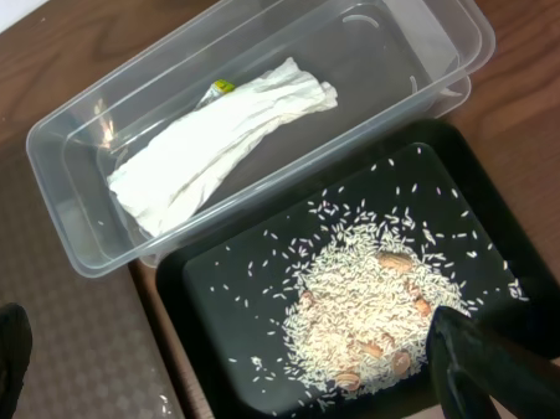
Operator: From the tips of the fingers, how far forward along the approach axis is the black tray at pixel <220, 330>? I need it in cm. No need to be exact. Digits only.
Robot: 21
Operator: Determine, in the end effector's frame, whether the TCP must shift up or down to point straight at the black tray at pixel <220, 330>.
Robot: down
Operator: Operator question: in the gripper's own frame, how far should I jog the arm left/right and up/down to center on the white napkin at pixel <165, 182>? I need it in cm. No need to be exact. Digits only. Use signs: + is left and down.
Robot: +5, +7
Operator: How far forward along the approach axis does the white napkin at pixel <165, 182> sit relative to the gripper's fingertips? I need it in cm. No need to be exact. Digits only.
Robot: 25
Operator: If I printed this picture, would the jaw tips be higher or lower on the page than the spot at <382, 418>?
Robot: higher
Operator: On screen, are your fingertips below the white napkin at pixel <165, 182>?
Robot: yes
